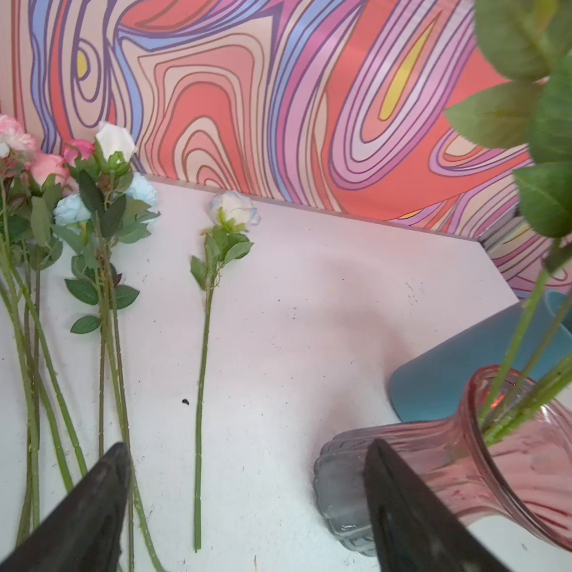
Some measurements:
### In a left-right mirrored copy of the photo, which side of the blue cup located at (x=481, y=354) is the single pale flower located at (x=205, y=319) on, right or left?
Right

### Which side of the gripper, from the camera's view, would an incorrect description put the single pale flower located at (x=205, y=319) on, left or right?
Right

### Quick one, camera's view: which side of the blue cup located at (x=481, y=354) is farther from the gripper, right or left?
Right

